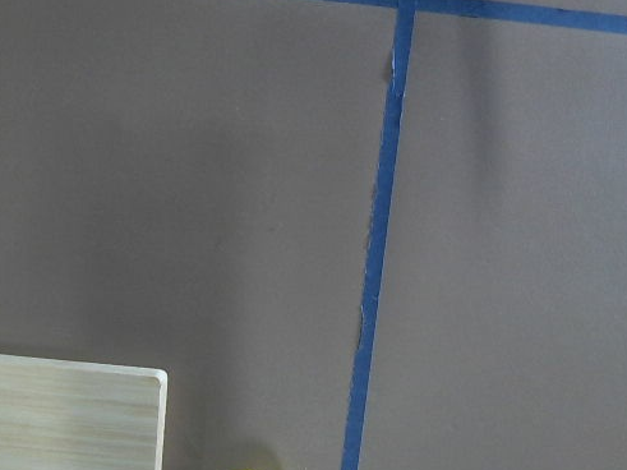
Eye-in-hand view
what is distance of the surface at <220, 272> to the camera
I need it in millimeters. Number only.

350

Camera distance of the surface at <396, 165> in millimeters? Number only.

349

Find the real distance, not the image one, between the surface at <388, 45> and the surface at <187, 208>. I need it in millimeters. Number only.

151

